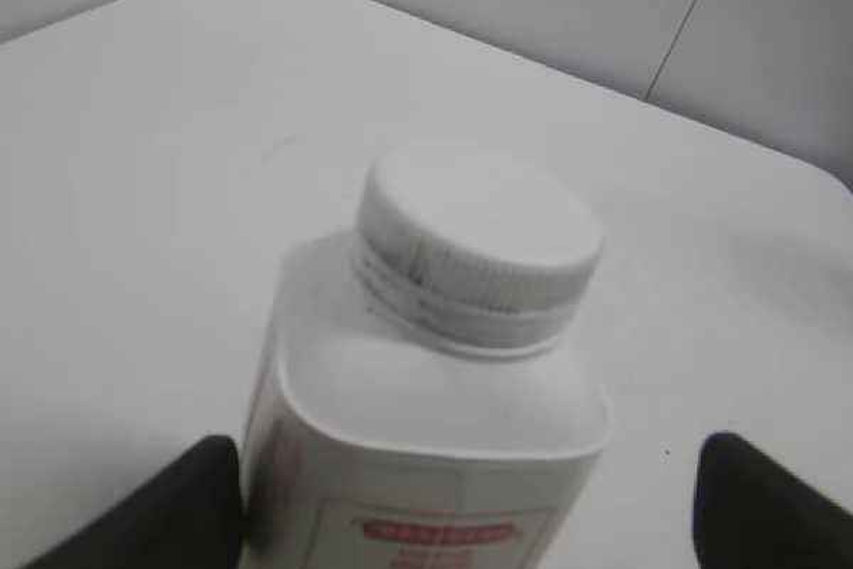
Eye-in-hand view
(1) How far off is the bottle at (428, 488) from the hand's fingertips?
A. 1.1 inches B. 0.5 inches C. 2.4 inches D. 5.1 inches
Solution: A
